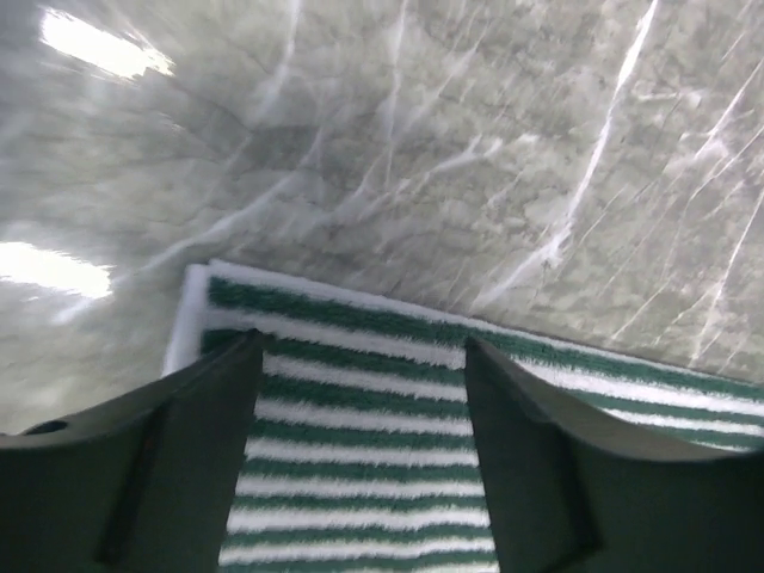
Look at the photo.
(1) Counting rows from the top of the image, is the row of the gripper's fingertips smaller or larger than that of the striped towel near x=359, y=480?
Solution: smaller
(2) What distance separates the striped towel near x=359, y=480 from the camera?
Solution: ~19.0 cm
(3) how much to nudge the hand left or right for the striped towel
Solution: left 0.2 cm
